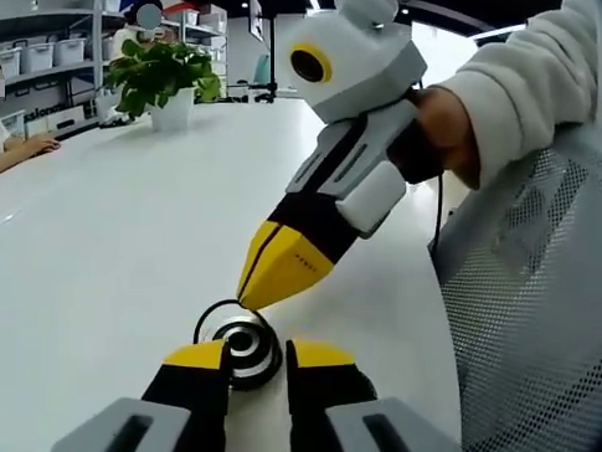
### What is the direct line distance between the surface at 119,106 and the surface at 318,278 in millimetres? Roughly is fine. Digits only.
788

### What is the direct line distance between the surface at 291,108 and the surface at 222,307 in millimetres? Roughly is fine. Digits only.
1064

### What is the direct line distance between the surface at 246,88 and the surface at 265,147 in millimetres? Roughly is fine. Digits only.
1516

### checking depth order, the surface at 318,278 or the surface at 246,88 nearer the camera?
surface at 318,278

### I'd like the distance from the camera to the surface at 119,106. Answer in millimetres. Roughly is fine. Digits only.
569

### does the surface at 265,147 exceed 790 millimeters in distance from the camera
No

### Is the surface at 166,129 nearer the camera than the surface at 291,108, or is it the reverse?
surface at 166,129

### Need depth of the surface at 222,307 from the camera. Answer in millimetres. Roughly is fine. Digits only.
168

